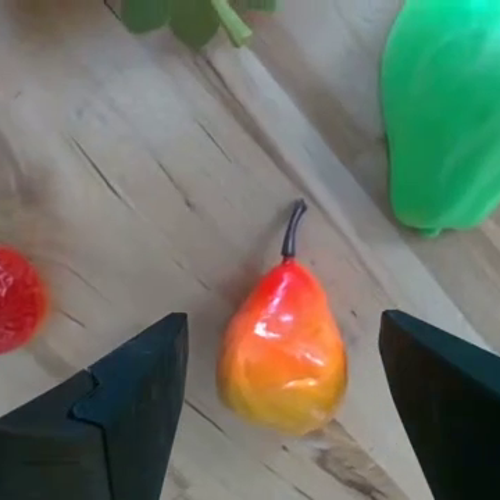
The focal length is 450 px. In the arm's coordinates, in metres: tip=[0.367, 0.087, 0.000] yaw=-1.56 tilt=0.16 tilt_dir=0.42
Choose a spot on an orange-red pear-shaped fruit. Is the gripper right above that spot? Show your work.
Orange-red pear-shaped fruit: pixel (282, 363)
Where the gripper would land: (292, 325)
Offset right in the picture ≈ -0.002 m
Offset up in the picture ≈ -0.002 m
Picture right, in the arm's axes = (cos(yaw), sin(yaw)) = (cos(-1.56), sin(-1.56)) = (0.011, -1.000)
Picture up, in the arm's axes = (-sin(yaw), cos(yaw)) = (1.000, 0.011)
Move = offset right × picture right + offset up × picture up = -0.002 × (0.011, -1.000) + (-0.002) × (1.000, 0.011) = (-0.002, 0.002) m
Target = tip + move = (0.367, 0.087) + (-0.002, 0.002) = (0.365, 0.089) m
Distance to move = √((-0.002)² + 0.002²) = 0.003 m
Lined up (within 0.02 m)? 0.003 < 0.02, so yes
